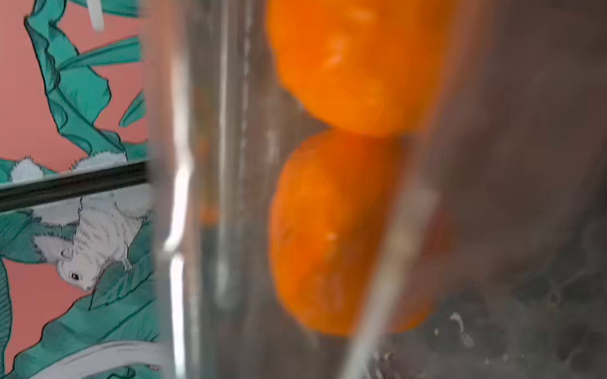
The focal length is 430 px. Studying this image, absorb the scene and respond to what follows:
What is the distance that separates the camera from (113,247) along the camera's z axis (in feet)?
2.255

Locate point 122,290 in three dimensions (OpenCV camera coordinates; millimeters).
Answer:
(-301, 157, 658)

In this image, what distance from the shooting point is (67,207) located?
2.291 ft

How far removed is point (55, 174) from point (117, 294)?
230 mm

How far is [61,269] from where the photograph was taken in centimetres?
64.6

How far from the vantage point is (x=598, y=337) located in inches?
4.72

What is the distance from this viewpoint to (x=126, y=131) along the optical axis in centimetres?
66.4

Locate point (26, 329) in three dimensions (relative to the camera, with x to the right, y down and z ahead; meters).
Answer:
(-0.437, 0.206, 0.588)

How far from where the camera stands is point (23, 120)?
565mm

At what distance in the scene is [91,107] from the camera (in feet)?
1.950

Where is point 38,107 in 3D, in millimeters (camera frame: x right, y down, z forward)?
(-375, -110, 556)

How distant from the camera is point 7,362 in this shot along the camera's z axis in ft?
1.836

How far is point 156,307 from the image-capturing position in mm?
661
